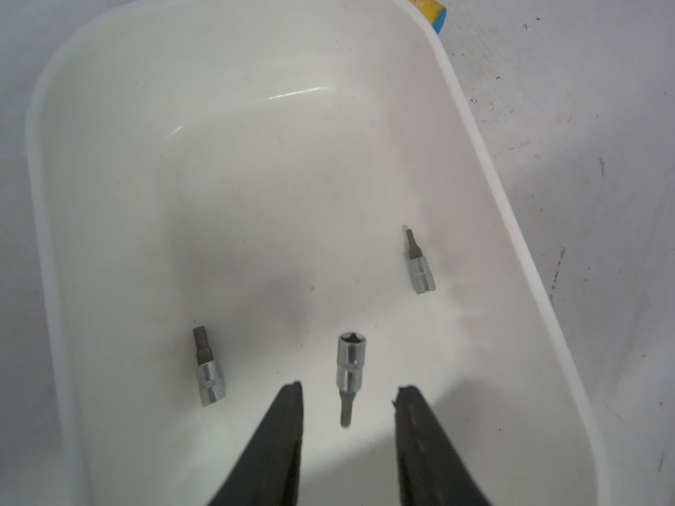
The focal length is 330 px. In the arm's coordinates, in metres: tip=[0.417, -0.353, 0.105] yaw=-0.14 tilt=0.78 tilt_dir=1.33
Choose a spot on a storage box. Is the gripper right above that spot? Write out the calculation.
Storage box: pixel (35, 185)
Where the gripper would land: (339, 370)
Gap right in the picture ≈ -0.109 m
Gap up in the picture ≈ 0.063 m
Picture right, in the arm's axes = (cos(yaw), sin(yaw)) = (cos(-0.14), sin(-0.14)) = (0.990, -0.140)
Picture up, in the arm's axes = (-sin(yaw), cos(yaw)) = (0.140, 0.990)
Move = gap right × picture right + gap up × picture up = -0.109 × (0.990, -0.140) + 0.063 × (0.140, 0.990) = (-0.099, 0.078) m
New position = tip + move = (0.417, -0.353) + (-0.099, 0.078) = (0.318, -0.275) m
Distance to move = √((-0.099)² + 0.078²) = 0.126 m
Lined up (within 0.02 m)? 0.126 ≥ 0.02, so no
